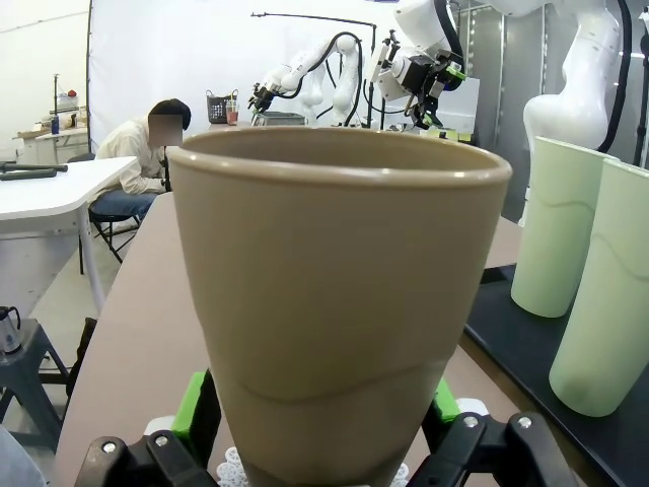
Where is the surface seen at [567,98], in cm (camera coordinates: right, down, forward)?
(47.6, -28.8, 56.1)

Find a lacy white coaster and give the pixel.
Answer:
(231,470)

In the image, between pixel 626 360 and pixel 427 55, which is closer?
pixel 626 360

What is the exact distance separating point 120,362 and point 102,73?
9.876 feet

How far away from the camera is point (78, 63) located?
344.0cm

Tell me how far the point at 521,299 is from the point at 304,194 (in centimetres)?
32.8

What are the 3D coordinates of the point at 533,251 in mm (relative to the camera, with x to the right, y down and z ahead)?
(189, 4, 292)

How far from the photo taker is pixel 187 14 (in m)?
2.47

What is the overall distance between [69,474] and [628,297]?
1.035ft

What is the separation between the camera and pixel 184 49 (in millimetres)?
2546

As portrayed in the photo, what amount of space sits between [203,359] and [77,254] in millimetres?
2719

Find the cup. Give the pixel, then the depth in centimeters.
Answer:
(335, 305), 6.0 centimeters

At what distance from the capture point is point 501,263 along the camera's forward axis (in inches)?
16.20

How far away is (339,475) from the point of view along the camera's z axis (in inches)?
3.39

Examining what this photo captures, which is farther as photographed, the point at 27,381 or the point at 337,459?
the point at 27,381

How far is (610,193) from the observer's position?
157 mm

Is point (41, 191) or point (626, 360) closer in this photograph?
point (626, 360)

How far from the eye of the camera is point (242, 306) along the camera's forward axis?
63 millimetres

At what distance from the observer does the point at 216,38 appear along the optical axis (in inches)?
103.60
